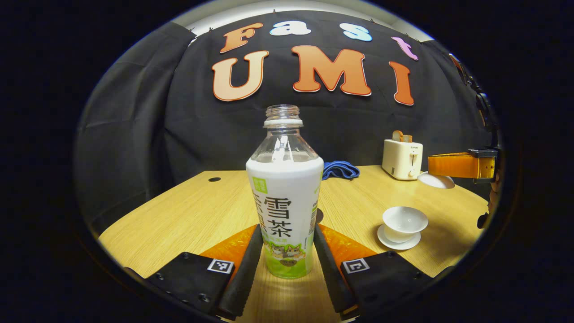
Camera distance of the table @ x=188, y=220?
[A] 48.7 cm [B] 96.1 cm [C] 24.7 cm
[C] 24.7 cm
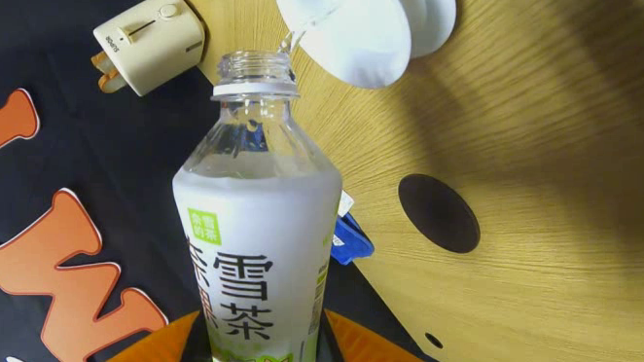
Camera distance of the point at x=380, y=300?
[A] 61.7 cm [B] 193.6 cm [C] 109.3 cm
[A] 61.7 cm
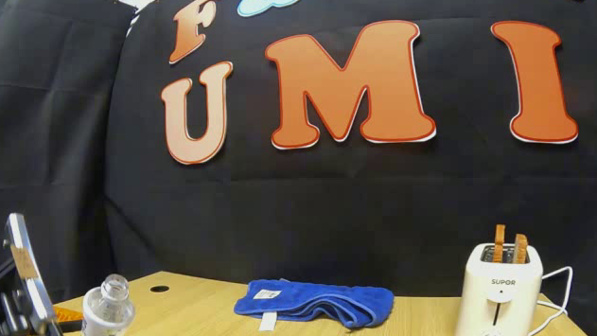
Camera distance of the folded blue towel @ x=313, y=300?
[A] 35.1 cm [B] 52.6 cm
[B] 52.6 cm
